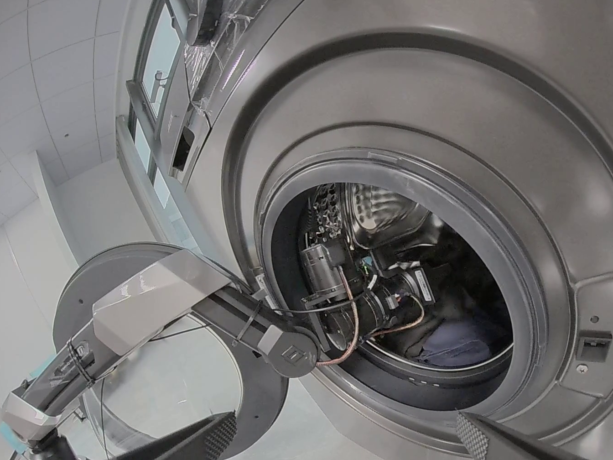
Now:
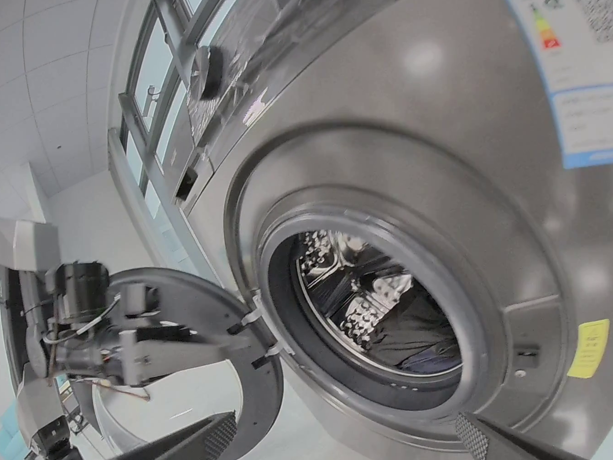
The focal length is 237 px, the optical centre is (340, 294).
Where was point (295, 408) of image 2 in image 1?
[301, 399]
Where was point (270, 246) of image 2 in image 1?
[274, 210]
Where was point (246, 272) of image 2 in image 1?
[248, 247]
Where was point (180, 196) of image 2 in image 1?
[178, 166]
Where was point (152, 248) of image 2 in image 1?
[161, 238]
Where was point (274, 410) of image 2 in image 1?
[277, 403]
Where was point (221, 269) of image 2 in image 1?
[221, 245]
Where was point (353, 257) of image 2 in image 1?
[367, 239]
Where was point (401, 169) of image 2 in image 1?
[446, 91]
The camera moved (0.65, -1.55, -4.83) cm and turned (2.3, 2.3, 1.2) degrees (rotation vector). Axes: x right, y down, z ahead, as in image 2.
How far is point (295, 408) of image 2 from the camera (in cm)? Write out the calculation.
Same point in image 1: (301, 399)
Lens distortion: too large to triangulate
Depth ≈ 85.1 cm
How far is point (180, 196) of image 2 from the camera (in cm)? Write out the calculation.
Same point in image 1: (178, 166)
Lens distortion: too large to triangulate
Depth ≈ 34.3 cm
